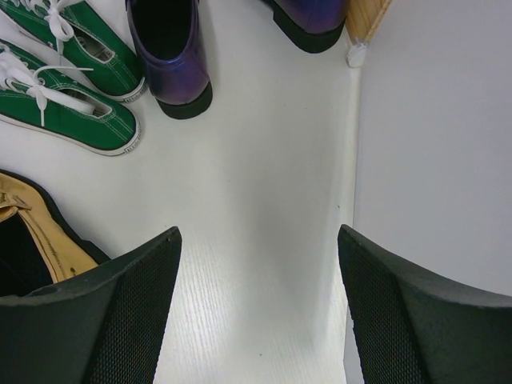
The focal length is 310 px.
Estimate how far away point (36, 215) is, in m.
0.333
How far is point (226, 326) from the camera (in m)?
0.371
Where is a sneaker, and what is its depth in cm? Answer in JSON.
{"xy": [68, 26], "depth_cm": 33.8}
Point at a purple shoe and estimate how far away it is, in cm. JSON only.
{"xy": [164, 26], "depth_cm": 35.2}
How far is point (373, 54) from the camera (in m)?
0.417
